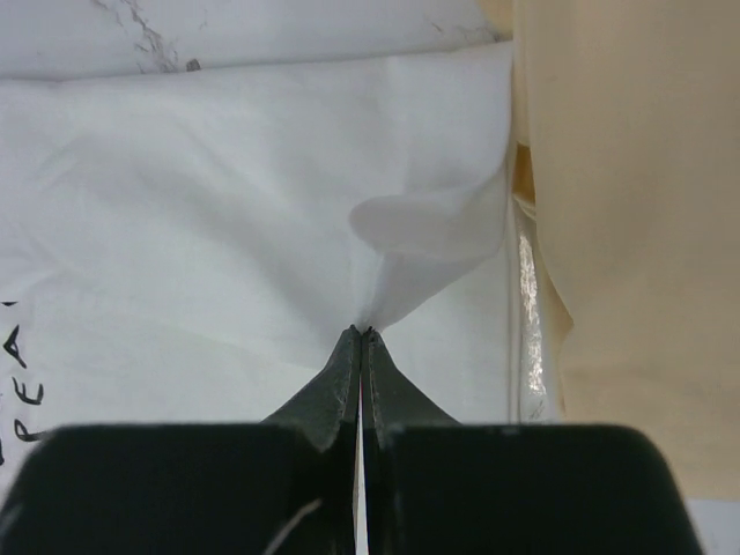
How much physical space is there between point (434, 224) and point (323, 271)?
0.057 metres

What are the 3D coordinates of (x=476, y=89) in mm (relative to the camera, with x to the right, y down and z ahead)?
(42, -72, 172)

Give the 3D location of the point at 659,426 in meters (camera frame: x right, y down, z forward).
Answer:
(0.095, 0.048, 0.146)

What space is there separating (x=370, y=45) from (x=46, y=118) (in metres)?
0.169

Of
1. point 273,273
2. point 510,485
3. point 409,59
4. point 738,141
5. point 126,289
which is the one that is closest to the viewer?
point 510,485

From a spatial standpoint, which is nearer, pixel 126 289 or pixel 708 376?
pixel 708 376

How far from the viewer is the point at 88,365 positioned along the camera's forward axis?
0.258 m

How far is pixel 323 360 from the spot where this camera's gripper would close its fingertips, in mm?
75

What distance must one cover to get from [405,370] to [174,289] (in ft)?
0.404

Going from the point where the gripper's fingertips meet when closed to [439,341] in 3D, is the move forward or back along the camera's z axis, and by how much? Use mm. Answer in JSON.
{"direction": "forward", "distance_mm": 54}

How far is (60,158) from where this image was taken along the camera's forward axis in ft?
0.749

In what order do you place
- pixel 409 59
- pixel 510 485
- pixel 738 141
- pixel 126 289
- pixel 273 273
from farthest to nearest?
pixel 126 289 → pixel 273 273 → pixel 409 59 → pixel 738 141 → pixel 510 485

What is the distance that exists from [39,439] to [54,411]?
0.026 meters

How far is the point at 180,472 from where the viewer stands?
3.2 cm

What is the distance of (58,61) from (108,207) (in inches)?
2.90

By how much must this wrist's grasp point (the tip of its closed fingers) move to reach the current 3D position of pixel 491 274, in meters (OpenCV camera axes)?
(0.054, -0.022, 0.042)

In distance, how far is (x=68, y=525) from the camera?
3.0 centimetres

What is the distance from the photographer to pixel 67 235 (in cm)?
23.7

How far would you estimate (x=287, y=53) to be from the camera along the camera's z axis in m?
0.191

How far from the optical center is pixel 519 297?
0.625ft

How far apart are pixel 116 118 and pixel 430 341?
0.183 meters

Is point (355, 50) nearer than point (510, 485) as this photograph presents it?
No

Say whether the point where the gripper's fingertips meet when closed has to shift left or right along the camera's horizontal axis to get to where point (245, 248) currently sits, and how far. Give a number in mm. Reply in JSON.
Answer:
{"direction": "left", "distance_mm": 56}

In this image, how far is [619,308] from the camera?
0.458 ft

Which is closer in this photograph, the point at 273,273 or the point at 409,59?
the point at 409,59

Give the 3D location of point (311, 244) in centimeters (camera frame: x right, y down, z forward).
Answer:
(-2.6, -1.6, 20.7)

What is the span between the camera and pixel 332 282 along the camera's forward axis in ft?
0.684
